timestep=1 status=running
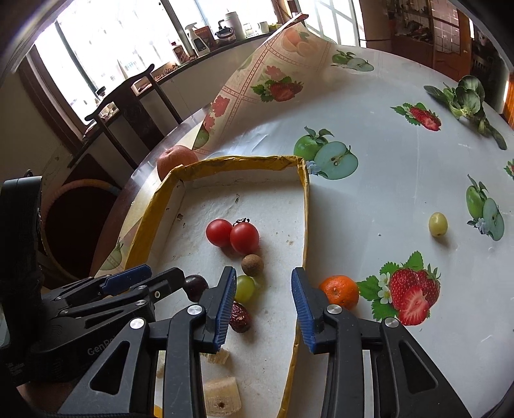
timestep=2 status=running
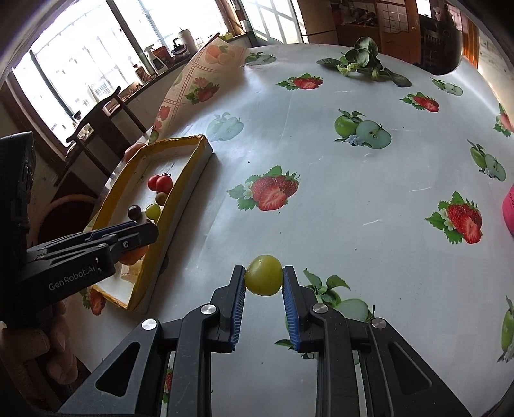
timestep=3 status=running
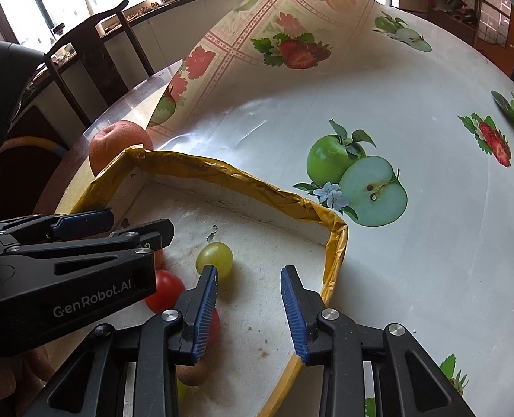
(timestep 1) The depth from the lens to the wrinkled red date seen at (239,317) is sixteen centimetres.
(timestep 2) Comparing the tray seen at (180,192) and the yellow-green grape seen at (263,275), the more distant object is the tray.
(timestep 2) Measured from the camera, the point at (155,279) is twenty-two centimetres away.
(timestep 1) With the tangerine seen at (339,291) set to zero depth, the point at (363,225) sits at five centimetres.
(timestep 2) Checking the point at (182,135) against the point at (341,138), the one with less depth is the point at (341,138).
